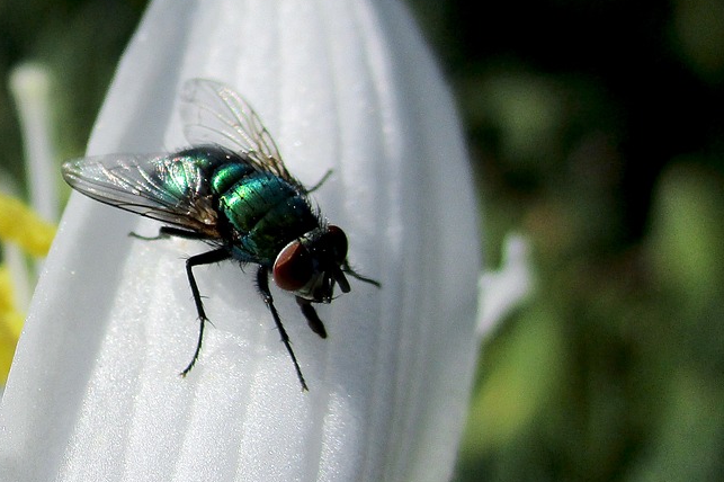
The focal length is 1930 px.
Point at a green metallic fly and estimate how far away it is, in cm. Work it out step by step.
Position in the image: (230, 205)
Endpoints: (86, 157), (380, 286)
Span in pixels = sqrt((380 - 86)^2 + (286 - 157)^2) = 321 px
Physical span ≈ 1.1 cm
Depth = focal length * physical span / span in pixels = 1930 * 1.1 / 321 = 6.6 cm
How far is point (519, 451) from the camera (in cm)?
11.4
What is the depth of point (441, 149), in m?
0.061
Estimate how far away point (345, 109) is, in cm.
6.0
